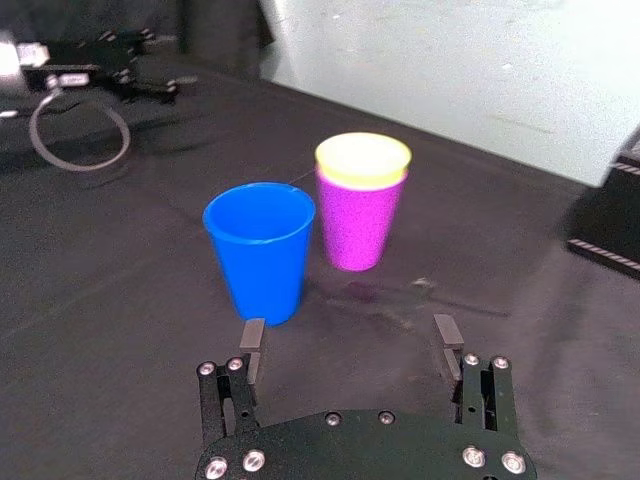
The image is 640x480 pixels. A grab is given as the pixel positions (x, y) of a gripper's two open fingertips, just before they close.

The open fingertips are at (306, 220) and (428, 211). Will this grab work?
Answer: No

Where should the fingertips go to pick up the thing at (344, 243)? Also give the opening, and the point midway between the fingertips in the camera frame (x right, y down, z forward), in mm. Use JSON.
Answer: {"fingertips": [[303, 185], [416, 195]], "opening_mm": 84, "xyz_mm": [26, -42, 292]}

